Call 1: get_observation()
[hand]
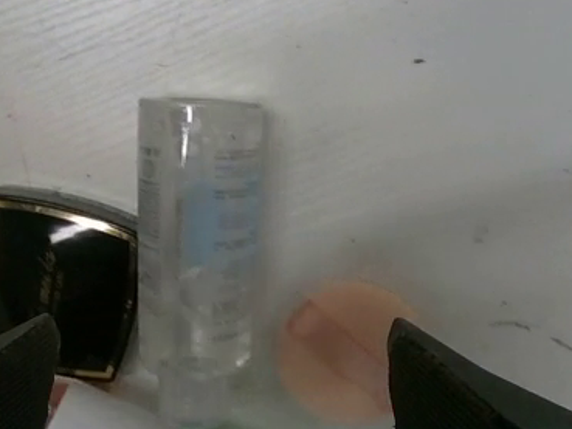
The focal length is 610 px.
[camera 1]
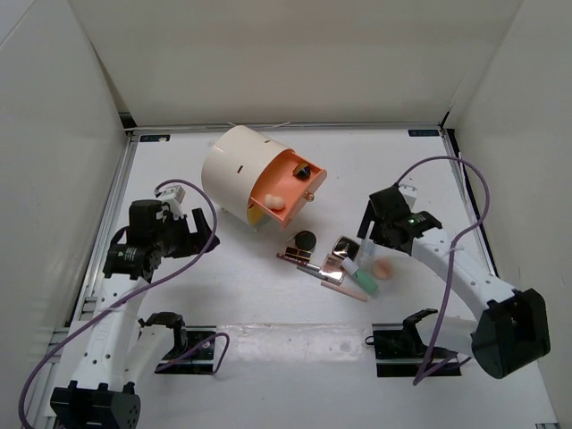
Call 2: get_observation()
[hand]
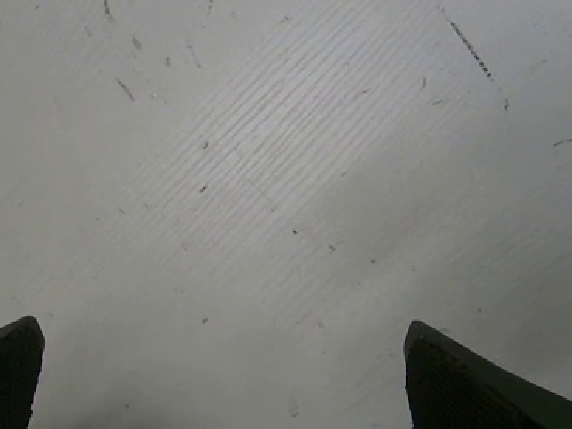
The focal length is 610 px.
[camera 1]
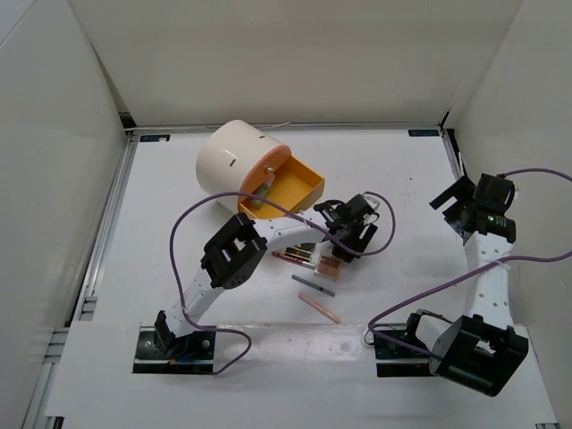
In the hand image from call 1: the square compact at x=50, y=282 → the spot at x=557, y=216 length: 19 centimetres.
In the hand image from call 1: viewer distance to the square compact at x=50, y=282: 22 centimetres.
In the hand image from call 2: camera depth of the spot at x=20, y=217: 35 centimetres.
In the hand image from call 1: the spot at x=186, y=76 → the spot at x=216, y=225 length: 6 centimetres.
